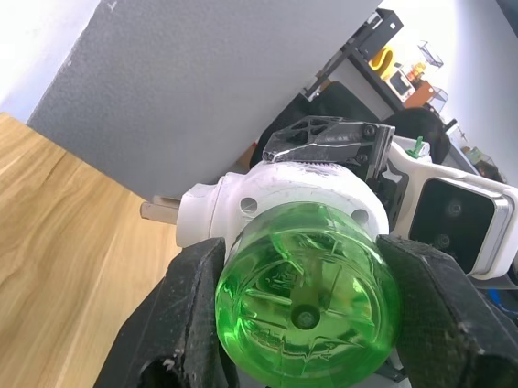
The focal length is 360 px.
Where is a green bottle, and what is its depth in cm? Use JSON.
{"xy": [305, 309], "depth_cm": 8.3}
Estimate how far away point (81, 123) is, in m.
0.726
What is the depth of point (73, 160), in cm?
49.8
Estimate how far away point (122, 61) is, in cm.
67.0
